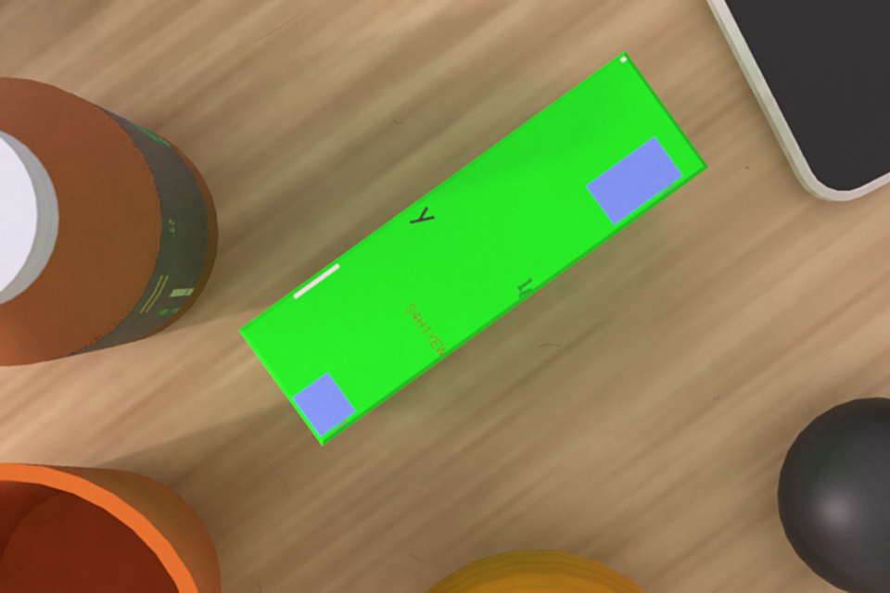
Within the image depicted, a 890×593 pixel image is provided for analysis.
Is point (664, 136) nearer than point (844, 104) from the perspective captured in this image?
Yes

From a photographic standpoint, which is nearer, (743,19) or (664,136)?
(664,136)

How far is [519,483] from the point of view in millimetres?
349

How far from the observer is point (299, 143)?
348 millimetres

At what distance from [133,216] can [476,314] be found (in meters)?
0.063

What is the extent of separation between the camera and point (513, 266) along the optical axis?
10.90 inches

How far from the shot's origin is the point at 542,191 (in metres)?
0.277

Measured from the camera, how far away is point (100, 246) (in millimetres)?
258

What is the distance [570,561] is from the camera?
0.312 m

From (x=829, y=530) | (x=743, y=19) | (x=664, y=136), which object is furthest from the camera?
(x=743, y=19)

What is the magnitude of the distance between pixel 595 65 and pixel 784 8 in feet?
0.141

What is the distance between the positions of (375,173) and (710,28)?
3.24 inches

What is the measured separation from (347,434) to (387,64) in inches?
3.30

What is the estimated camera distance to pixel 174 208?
0.294 metres

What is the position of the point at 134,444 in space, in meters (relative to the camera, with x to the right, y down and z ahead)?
(-0.070, 0.033, 0.349)

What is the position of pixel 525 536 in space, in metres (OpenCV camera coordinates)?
(0.018, 0.054, 0.349)

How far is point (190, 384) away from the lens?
1.144 feet

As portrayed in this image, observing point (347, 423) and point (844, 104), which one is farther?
point (844, 104)

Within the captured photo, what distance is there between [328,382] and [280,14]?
107 millimetres

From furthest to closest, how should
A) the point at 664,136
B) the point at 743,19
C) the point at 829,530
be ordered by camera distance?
the point at 743,19
the point at 829,530
the point at 664,136

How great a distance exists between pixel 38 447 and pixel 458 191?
0.427 ft

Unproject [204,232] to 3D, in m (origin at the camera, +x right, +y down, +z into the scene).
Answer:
(-0.051, -0.014, 0.327)

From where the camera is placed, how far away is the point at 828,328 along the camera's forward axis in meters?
0.348
